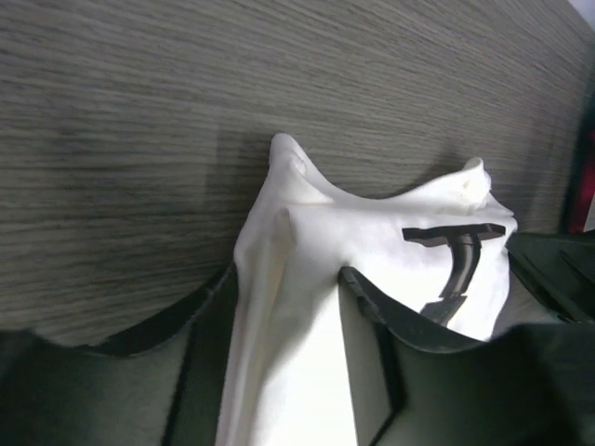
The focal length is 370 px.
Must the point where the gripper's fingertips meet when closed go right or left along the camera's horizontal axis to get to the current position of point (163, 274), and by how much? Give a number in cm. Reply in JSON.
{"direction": "left", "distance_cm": 4.7}

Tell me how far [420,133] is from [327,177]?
77 mm

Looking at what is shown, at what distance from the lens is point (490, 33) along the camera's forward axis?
24.0 cm

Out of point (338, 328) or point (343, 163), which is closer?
point (338, 328)

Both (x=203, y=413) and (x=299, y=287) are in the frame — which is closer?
(x=203, y=413)

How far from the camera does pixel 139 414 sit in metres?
0.059

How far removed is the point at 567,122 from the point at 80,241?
445 mm

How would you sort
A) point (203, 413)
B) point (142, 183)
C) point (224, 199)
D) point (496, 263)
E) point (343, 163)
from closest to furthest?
point (203, 413), point (142, 183), point (224, 199), point (343, 163), point (496, 263)

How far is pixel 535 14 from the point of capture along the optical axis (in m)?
0.275

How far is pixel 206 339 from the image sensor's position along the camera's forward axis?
9.4 centimetres

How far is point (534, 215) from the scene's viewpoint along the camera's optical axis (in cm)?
36.9

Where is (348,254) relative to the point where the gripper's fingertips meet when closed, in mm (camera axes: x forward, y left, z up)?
(1, -24, 6)

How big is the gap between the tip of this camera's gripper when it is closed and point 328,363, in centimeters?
4.6

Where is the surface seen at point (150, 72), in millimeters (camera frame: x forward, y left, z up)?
(116, 48, 49)

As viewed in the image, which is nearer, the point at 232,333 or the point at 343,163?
the point at 232,333

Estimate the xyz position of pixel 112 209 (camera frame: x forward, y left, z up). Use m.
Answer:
(0.118, 0.061, 0.005)

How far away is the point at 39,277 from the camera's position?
0.110 m

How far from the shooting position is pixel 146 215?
0.413ft

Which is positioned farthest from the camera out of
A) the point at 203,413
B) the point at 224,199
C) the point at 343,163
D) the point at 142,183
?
the point at 343,163

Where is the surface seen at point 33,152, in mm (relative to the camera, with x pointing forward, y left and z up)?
(102, 75, 20)

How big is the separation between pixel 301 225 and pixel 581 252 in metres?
0.233

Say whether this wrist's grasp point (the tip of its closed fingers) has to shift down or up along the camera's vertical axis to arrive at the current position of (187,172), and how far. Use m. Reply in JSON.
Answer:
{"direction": "up", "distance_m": 0.037}

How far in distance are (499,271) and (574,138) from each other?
243mm

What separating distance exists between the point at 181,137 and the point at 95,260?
0.050 meters

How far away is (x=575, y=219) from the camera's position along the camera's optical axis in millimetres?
415

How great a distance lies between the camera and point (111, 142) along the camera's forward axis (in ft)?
0.373

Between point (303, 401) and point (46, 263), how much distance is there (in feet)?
0.361
